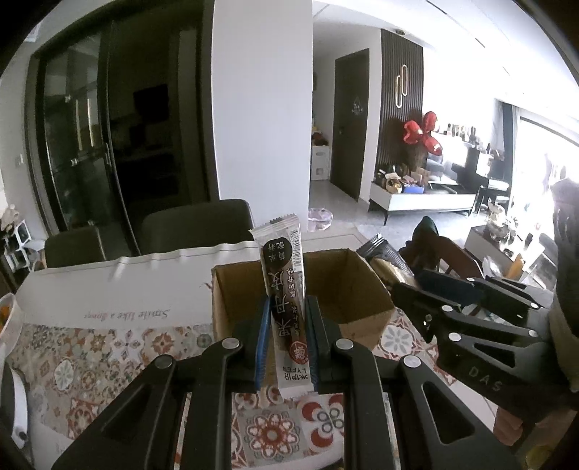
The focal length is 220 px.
| depth of pixel x=334, y=148 (cm) | 319.9 |
| pixel x=149, y=142 distance from lens (cm) | 117.2 |
| distance camera to pixel x=172, y=339 (cm) | 37.2 |
